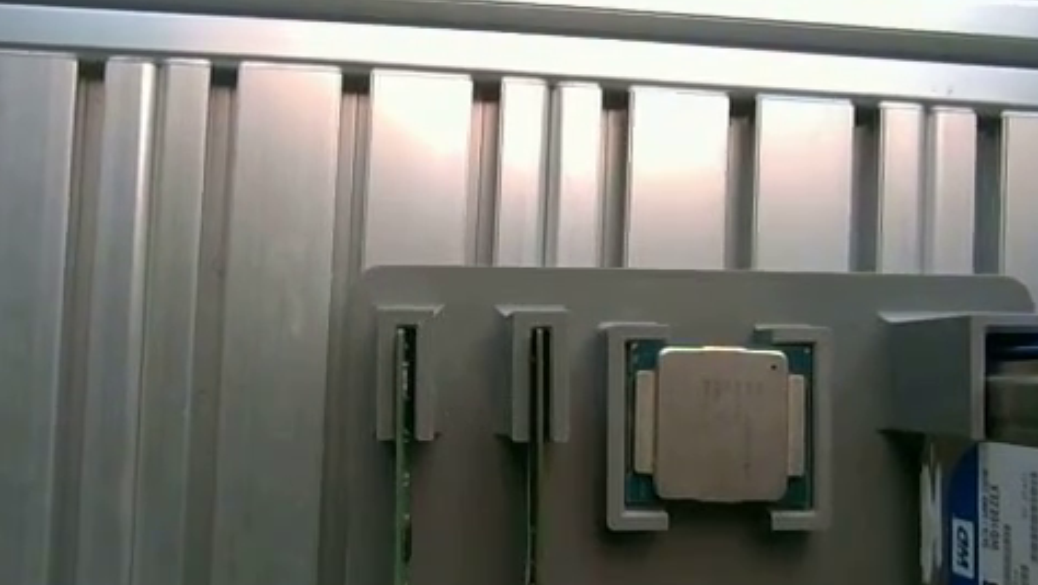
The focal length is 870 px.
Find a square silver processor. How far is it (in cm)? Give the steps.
Pixel: (719, 397)
Edges: (721, 349), (721, 500)
Size in the image = 500 − 349 = 151 px
Actual size ≈ 4.2 cm
Distance from the camera = focal length × actual size / size in the image = 870 × 4.2 / 151 = 24.2 cm
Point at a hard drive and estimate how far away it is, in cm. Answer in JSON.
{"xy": [1034, 540], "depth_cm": 20.5}
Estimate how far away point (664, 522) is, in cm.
24.2
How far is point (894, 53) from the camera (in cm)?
27.4
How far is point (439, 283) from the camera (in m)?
0.26
